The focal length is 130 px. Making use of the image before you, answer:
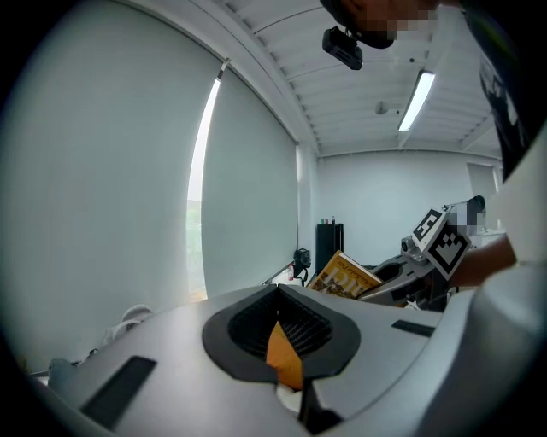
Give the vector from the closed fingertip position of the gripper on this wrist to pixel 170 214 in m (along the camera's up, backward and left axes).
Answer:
(0.085, -0.456, 0.567)

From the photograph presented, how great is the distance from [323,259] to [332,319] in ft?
8.500

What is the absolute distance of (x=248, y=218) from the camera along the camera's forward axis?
1.043 meters

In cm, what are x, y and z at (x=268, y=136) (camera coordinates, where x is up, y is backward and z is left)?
(97.7, -133.8, 8.9)

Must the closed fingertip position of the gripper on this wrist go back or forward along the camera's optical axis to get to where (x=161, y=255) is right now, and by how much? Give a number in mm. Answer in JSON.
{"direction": "forward", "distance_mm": 409}

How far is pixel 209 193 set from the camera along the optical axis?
0.721m

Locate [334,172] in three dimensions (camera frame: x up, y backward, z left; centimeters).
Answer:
(113.0, -277.1, -136.6)

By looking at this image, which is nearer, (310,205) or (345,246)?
(310,205)

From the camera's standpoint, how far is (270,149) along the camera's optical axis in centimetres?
137.5

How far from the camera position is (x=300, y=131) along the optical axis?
6.445 feet

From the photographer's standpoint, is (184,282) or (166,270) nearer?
(166,270)

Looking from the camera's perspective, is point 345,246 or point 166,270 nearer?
point 166,270

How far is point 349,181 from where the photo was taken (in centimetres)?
261.7

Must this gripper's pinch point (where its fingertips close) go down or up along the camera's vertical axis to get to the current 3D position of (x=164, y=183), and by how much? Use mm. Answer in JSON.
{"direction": "up", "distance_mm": 243}

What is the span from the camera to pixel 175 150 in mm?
551

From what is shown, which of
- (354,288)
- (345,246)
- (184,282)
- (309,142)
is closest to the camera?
(354,288)

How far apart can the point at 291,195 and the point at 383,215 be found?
83.74 inches

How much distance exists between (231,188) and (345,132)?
2.647 metres

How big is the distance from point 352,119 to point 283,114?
1.301 meters

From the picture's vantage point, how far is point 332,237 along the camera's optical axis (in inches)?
89.06

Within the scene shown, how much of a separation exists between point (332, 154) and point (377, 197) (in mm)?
1398

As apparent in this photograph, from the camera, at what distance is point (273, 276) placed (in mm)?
1429

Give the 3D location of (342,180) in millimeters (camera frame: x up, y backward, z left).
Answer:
(927, -2696, -1511)

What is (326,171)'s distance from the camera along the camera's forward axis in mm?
2850

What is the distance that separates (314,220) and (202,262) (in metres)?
1.985

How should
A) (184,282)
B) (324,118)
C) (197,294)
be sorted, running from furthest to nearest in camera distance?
(324,118) > (197,294) > (184,282)

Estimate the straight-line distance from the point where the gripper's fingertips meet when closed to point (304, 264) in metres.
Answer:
1.916
